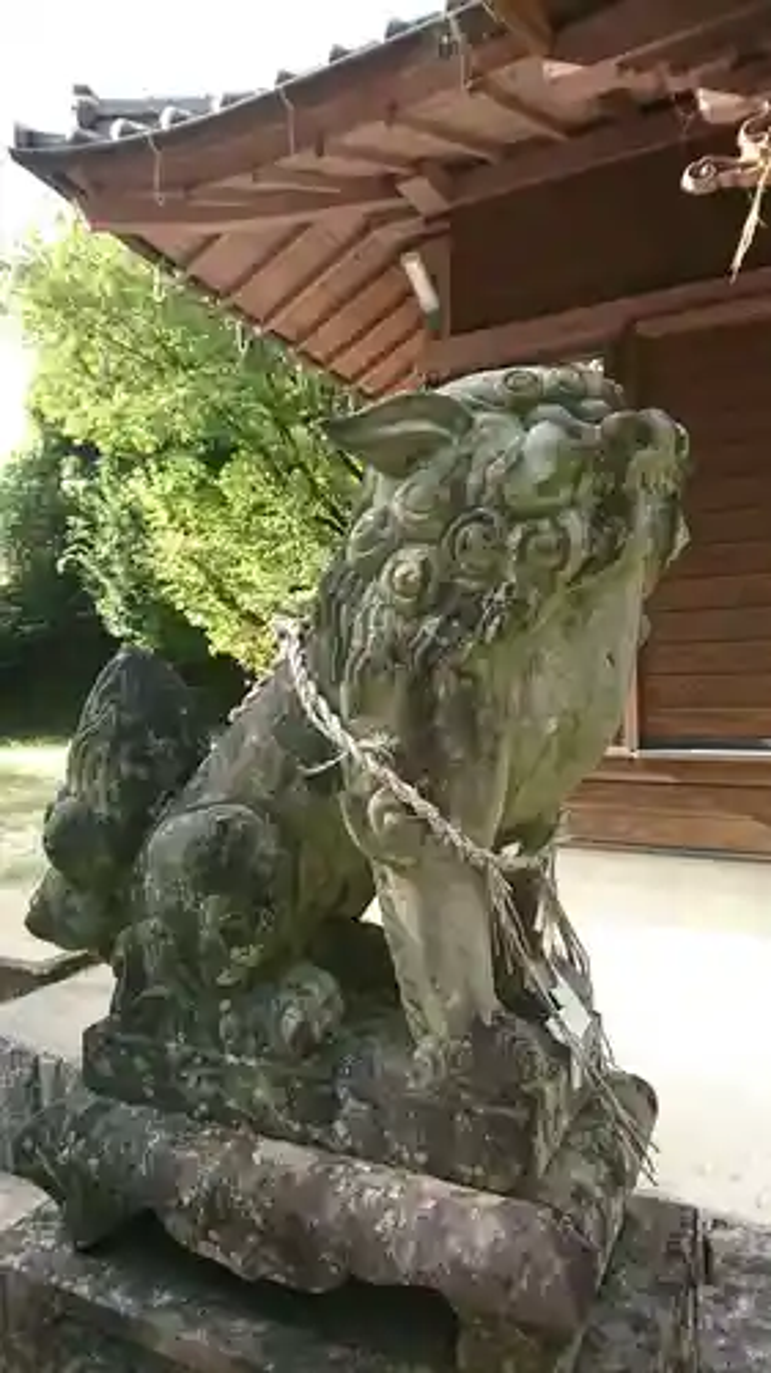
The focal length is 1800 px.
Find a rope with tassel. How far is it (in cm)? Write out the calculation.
Pixel: (478, 858)
Endpoints: (281, 621), (648, 1176)
Size in the image = sqrt((648 - 281)^2 + (1176 - 621)^2) = 665 px
Real size: about 72.0 cm
Depth = focal length * real size / size in the image = 1800 * 72.0 / 665 = 194.9 cm
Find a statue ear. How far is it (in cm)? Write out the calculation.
Pixel: (401, 429)
Endpoints: (336, 443), (470, 416)
Size in the image = sqrt((470 - 336)^2 + (443 - 416)^2) = 137 px
Real size: about 14.6 cm
Depth = focal length * real size / size in the image = 1800 * 14.6 / 137 = 191.8 cm
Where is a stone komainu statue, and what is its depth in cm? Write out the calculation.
Pixel: (415, 671)
Endpoints: (135, 1028), (640, 413)
Size in the image = sqrt((640 - 135)^2 + (1028 - 413)^2) = 796 px
Real size: about 85.5 cm
Depth = focal length * real size / size in the image = 1800 * 85.5 / 796 = 193.3 cm
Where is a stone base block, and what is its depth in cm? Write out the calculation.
Pixel: (369, 1094)
Endpoints: (83, 1066), (572, 1110)
Size in the image = sqrt((572 - 83)^2 + (1110 - 1066)^2) = 491 px
Real size: about 52.6 cm
Depth = focal length * real size / size in the image = 1800 * 52.6 / 491 = 192.8 cm
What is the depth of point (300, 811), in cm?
202.8
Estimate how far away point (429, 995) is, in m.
1.914
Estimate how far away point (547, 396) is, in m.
1.922
